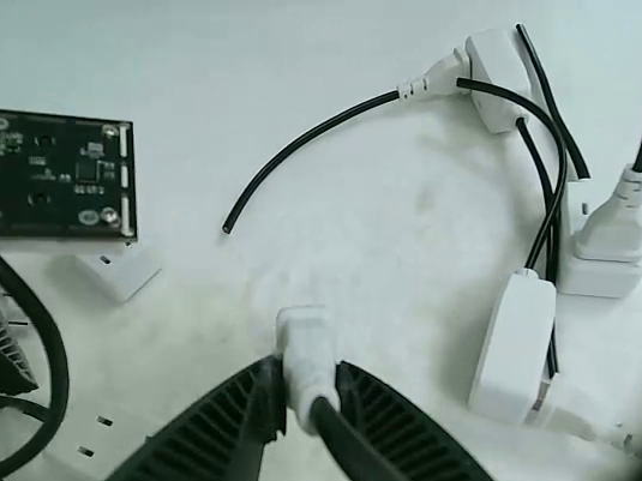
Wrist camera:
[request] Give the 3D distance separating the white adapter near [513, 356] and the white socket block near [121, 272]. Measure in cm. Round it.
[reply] About 17 cm
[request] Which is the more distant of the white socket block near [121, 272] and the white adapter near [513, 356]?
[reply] The white socket block
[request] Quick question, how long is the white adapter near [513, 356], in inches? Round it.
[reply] About 2 in
